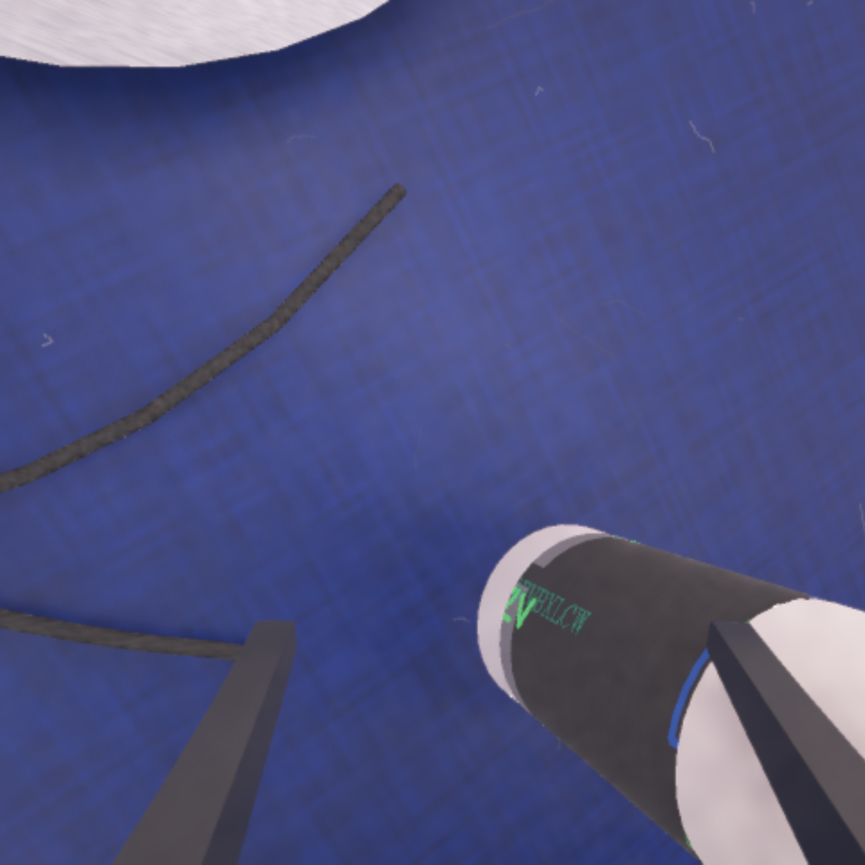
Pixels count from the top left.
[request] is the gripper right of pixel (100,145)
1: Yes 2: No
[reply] 1
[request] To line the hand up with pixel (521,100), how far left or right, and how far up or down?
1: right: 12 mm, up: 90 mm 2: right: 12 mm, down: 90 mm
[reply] 1
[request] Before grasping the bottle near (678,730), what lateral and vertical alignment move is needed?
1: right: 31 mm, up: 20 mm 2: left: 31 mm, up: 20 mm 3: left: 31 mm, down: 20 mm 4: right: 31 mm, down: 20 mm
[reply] 4
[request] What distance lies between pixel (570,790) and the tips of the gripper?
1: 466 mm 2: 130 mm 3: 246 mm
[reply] 2
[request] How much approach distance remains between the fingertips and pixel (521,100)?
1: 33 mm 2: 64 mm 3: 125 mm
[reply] 3
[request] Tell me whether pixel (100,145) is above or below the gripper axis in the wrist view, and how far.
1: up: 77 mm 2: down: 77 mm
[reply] 1
